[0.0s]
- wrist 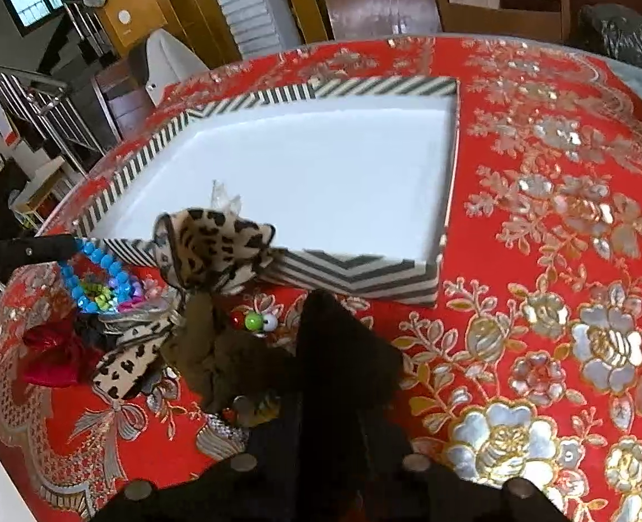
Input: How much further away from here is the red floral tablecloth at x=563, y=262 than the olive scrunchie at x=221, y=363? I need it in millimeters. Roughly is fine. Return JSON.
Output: {"value_mm": 22}
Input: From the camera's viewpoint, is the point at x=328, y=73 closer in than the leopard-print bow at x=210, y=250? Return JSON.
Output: {"value": false}
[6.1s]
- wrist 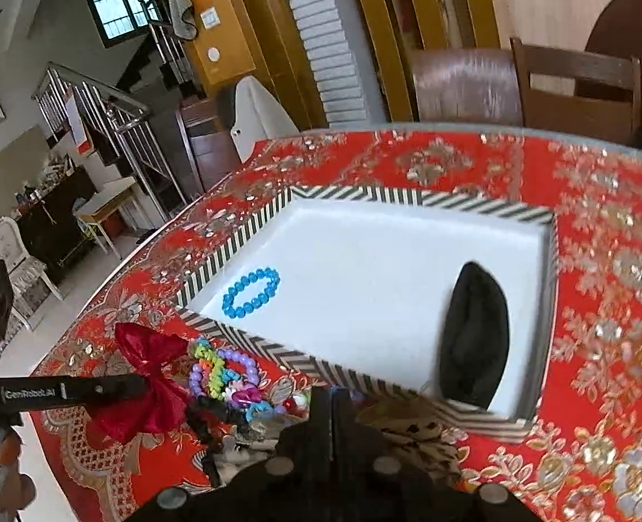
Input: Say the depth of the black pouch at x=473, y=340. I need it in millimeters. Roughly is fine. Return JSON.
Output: {"value_mm": 194}
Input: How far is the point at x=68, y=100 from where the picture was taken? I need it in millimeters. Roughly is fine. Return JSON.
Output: {"value_mm": 2305}
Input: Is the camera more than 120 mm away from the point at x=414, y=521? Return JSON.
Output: {"value": false}
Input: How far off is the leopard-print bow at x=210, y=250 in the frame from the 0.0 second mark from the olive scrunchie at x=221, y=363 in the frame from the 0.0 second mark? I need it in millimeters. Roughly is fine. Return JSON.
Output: {"value_mm": 49}
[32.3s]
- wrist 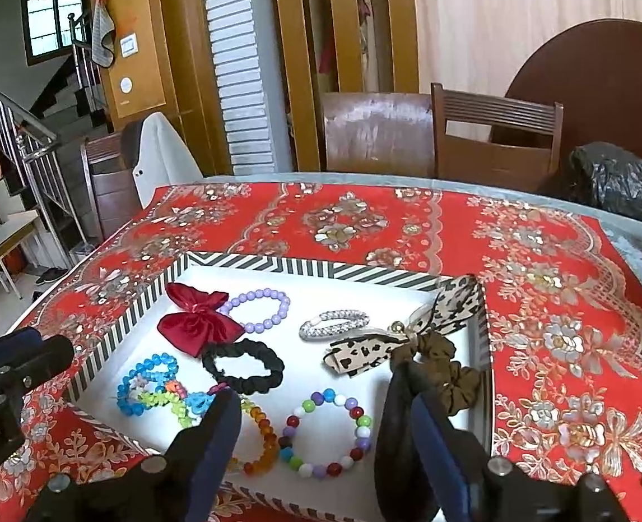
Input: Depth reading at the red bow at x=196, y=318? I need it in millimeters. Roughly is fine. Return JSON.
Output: {"value_mm": 307}
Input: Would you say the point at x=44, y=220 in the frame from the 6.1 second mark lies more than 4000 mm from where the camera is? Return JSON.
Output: {"value": false}
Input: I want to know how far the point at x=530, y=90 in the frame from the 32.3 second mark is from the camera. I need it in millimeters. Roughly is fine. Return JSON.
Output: {"value_mm": 858}
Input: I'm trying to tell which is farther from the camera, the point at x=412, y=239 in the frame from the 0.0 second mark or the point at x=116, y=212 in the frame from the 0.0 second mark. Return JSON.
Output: {"value": "point at x=116, y=212 in the frame from the 0.0 second mark"}
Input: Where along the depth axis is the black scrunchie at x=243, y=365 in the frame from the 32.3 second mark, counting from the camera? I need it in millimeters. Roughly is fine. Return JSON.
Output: {"value_mm": 283}
